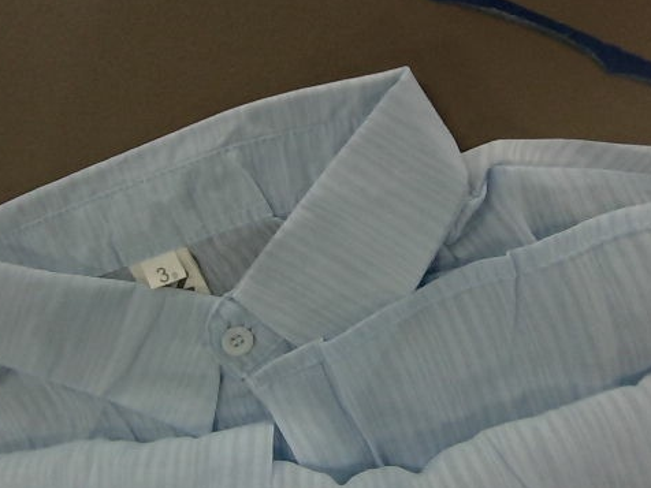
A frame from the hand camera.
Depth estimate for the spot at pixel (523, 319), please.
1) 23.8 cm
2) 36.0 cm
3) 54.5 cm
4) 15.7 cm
1) 23.8 cm
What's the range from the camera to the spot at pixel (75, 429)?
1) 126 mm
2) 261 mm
2) 261 mm
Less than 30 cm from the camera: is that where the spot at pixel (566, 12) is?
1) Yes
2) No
1) Yes
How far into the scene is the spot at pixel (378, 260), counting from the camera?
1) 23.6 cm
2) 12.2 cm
1) 23.6 cm
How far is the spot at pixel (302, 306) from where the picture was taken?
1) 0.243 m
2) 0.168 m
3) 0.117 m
1) 0.243 m
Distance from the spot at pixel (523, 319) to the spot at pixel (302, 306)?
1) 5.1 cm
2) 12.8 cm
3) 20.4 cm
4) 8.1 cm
4) 8.1 cm
